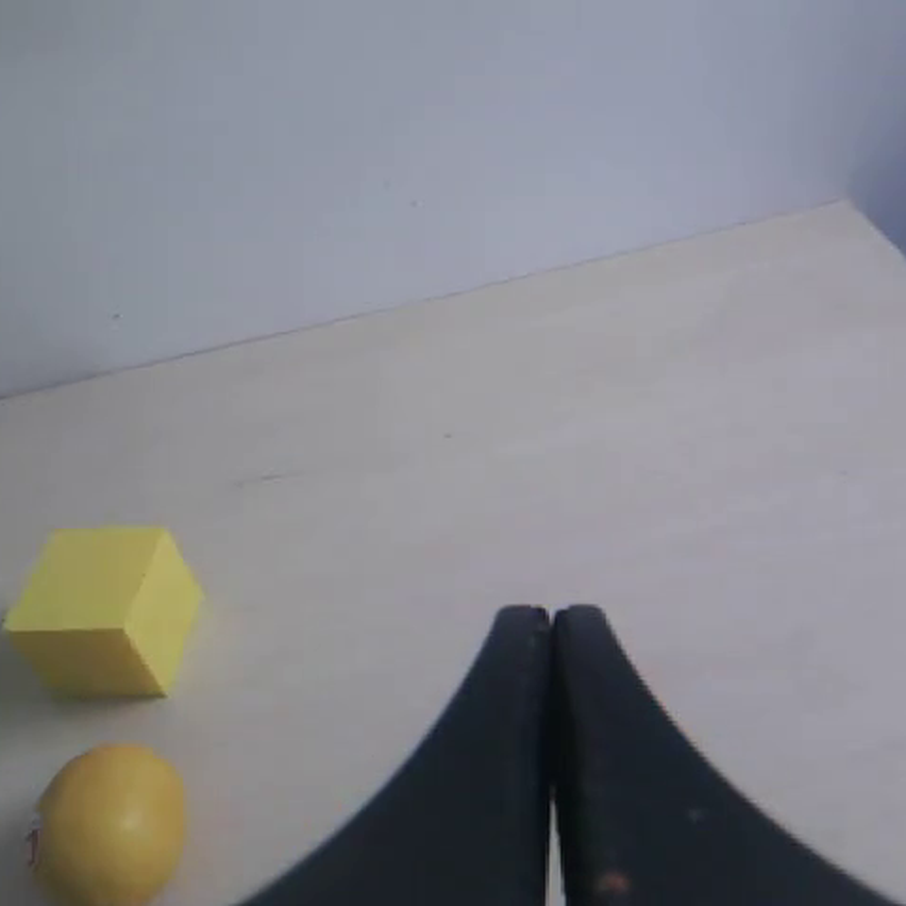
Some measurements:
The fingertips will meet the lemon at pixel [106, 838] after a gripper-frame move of 16.8 cm to the left, 20.6 cm down and 18.4 cm forward.
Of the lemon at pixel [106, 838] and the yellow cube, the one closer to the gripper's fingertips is the lemon.
